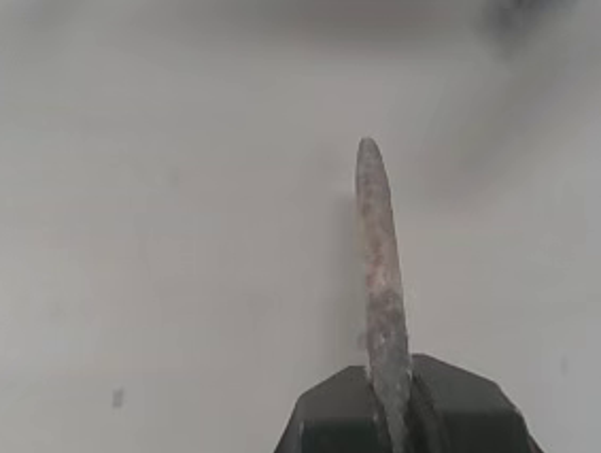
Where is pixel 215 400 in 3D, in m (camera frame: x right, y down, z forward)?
(-0.011, 0.023, 0.110)

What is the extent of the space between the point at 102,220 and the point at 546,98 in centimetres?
7.4

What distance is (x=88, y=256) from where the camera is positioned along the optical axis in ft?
0.408

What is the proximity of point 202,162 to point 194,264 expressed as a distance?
0.019 m

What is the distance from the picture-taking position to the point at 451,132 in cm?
13.6

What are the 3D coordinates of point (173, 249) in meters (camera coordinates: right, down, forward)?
(-0.019, 0.004, 0.125)

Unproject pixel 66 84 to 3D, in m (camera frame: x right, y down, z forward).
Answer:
(-0.039, -0.024, 0.145)

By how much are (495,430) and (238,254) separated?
2.29 inches

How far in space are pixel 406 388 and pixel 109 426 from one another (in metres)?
0.042

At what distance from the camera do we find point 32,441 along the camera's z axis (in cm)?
10.8

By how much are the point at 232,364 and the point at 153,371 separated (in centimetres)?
1.1

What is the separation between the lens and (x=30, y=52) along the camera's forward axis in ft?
0.493

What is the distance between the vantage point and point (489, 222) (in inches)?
4.95

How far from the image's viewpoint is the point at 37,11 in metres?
0.156

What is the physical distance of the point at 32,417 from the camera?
11.0 cm

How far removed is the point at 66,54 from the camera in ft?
0.490

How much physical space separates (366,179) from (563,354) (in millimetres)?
37

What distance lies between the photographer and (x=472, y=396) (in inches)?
3.15
